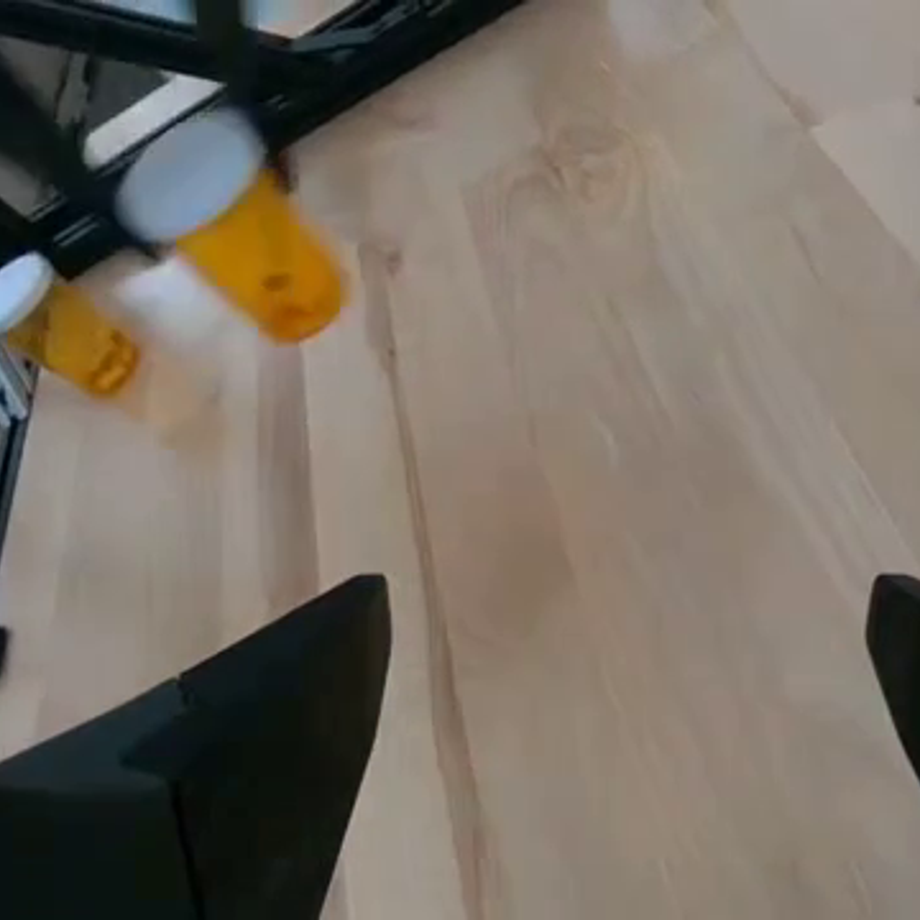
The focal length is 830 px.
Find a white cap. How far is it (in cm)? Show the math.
Pixel: (195, 167)
Edges: (127, 222), (251, 129)
Size in pixels = √((251 − 127)² + (222 − 129)²) = 155 px
True size ≈ 4.8 cm
Distance from the camera = focal length × true size ÷ size in pixels = 830 × 4.8 ÷ 155 = 25.7 cm
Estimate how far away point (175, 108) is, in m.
0.55
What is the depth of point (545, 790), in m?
0.23
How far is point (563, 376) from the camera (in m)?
0.31
